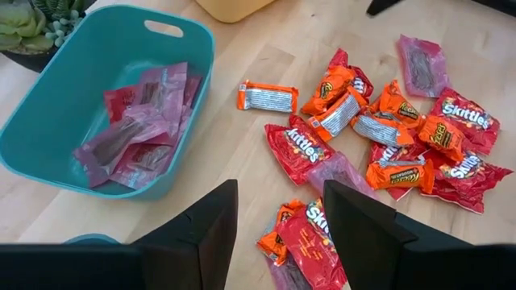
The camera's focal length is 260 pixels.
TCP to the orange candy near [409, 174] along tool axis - 166 mm.
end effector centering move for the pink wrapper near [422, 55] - 234 mm to the right, 52 mm up.
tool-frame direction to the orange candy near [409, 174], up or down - Down.
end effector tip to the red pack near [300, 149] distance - 202 mm.
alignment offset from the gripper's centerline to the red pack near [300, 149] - 36 mm to the right, 52 mm down.
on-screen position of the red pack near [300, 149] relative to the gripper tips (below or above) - Above.
